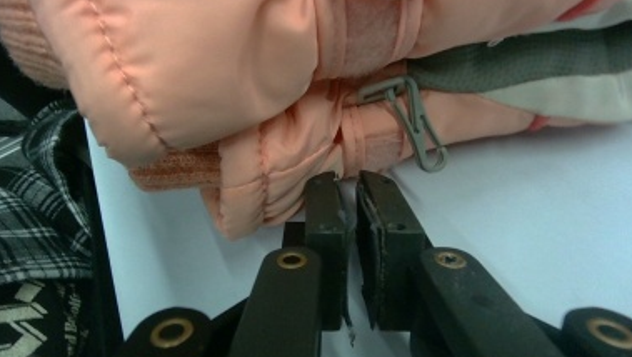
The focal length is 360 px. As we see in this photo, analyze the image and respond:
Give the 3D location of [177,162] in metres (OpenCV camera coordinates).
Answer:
(-0.039, -0.005, 0.103)

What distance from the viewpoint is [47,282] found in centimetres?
21.5

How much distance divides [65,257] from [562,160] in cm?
27.0

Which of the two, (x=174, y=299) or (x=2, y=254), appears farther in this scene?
(x=2, y=254)

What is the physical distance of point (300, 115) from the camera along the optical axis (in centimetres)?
9.2

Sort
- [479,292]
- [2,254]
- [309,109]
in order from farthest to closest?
[2,254]
[309,109]
[479,292]

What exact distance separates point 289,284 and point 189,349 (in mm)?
18

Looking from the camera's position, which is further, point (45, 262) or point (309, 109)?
point (45, 262)

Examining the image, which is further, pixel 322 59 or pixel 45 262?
pixel 45 262

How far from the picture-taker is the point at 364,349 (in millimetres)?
87

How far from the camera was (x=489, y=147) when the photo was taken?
0.117 m

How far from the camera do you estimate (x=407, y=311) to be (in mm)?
76

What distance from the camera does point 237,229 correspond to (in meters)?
0.098

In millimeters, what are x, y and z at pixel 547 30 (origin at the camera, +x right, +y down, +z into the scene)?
(62, -39, 96)

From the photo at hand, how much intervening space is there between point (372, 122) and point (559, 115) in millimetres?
52

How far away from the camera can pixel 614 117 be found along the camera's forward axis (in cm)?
10.0

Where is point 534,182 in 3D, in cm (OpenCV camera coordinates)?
(5.9, 0.1, 9.8)

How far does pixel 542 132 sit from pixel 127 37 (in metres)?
0.118

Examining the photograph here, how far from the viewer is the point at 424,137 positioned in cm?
10.8

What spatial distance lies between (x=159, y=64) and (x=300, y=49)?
33mm

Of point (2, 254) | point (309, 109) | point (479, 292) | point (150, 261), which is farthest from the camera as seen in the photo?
point (2, 254)

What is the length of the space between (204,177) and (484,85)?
8.3cm

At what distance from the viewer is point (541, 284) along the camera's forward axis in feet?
0.278
